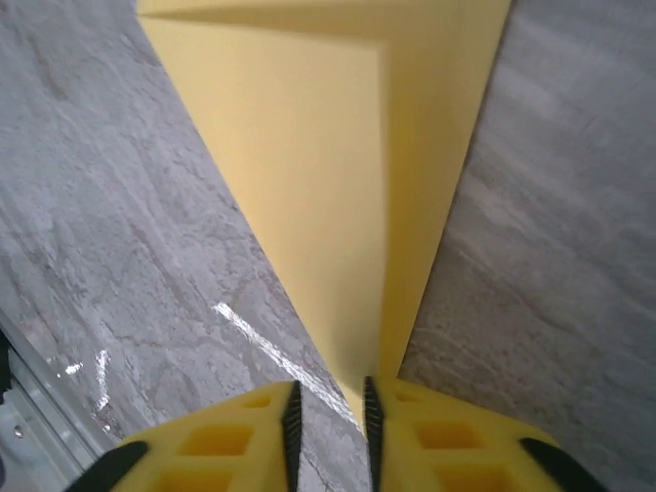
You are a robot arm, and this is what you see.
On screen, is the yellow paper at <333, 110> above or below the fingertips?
above
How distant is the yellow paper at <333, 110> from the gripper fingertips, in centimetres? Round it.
~7 centimeters
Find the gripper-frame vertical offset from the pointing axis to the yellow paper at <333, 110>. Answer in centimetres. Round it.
6 centimeters up
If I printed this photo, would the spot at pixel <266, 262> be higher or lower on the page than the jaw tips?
higher
